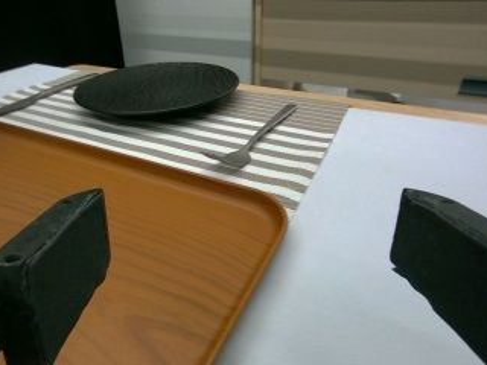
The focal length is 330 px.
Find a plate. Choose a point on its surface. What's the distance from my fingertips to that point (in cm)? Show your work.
Where the fingertips would meet: pixel (246, 201), depth ≈ 11.2 cm
Plate: pixel (154, 88), depth ≈ 44.9 cm
Ahead = object depth - fingertip depth = 44.9 - 11.2 = 33.7 cm
Right of the fingertips ≈ -9.8 cm
Down from the fingertips ≈ -13.3 cm
Distance = sqrt(ahead^2 + right^2 + down^2) = sqrt(33.7^2 + (-9.8)^2 + (-13.3)^2) = 37.5 cm
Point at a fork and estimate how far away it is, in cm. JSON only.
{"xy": [238, 158], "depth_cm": 29.6}
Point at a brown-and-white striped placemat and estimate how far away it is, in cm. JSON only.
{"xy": [168, 140], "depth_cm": 33.3}
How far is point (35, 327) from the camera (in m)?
0.061
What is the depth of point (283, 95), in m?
0.487
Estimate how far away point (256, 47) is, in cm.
145.6
